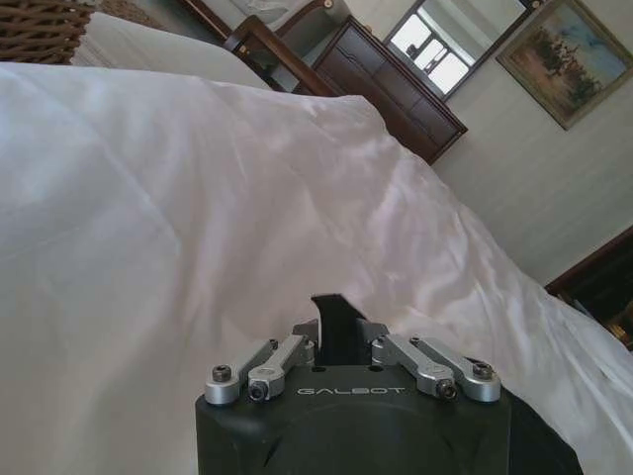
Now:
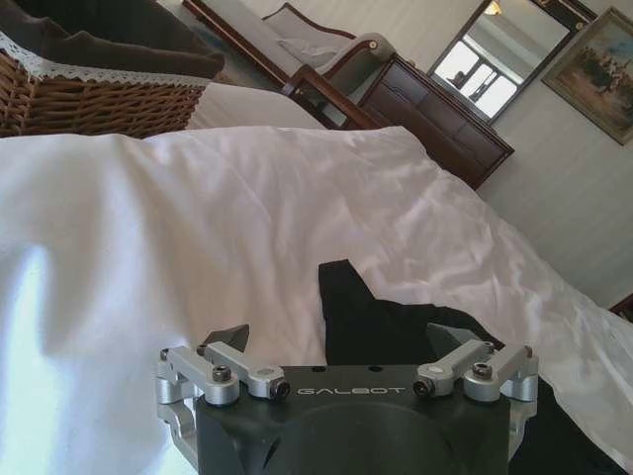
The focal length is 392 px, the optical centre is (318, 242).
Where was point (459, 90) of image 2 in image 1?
[414, 63]
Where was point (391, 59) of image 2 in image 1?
[346, 22]
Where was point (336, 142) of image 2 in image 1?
[293, 108]
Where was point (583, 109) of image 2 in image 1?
[533, 91]
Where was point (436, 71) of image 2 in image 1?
[392, 40]
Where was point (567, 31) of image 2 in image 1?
[523, 9]
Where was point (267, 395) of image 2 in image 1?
moved
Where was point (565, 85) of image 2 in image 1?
[518, 65]
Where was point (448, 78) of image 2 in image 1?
[404, 49]
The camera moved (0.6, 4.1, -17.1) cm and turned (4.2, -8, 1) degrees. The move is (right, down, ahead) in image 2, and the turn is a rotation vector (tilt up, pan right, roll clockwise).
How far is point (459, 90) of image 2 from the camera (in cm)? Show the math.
Match in image 1: (414, 63)
Lens distortion: small
Corrected for the turn = (414, 63) rotated by (-4.2, 8, -1) degrees = (467, 88)
Disparity in x = 467 - 459 = 8 px, too small to triangulate
Depth by eye ~ 320.9 cm
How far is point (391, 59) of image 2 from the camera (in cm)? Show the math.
Match in image 1: (346, 22)
Lens distortion: small
Corrected for the turn = (346, 22) rotated by (-4.2, 8, -1) degrees = (396, 54)
Disparity in x = 396 - 391 = 5 px, too small to triangulate
Depth by eye ~ 292.6 cm
